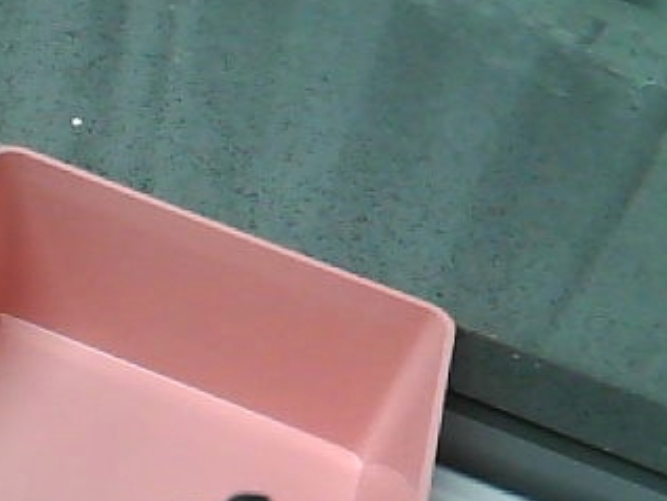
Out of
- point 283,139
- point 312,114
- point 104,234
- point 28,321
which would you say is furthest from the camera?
point 312,114

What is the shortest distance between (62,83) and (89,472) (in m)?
0.23

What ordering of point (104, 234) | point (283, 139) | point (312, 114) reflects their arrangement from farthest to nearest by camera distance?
point (312, 114)
point (283, 139)
point (104, 234)

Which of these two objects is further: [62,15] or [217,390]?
[62,15]

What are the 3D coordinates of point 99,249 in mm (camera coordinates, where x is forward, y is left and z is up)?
(511, 117, 1)

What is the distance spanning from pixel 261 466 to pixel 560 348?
6.26 inches

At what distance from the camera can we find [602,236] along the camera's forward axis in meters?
0.64

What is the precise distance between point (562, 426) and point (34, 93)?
329 millimetres

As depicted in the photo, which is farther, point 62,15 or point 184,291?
point 62,15

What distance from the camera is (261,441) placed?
531mm

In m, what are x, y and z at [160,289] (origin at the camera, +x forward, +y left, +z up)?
(0.517, 0.087, -0.020)

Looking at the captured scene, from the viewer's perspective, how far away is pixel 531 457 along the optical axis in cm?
56.1

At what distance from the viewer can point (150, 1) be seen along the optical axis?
710 mm

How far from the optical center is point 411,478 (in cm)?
43.4

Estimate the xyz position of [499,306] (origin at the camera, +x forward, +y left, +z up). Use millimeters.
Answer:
(541, -84, -29)

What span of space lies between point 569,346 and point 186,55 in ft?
0.98

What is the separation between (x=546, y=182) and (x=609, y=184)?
5.5 centimetres

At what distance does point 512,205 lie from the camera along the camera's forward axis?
63.7 cm

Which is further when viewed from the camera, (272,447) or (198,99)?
(198,99)

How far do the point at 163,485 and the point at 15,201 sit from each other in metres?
0.16

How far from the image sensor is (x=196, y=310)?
0.52 m

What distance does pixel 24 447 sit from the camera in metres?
0.47

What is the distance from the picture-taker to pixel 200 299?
20.30 inches
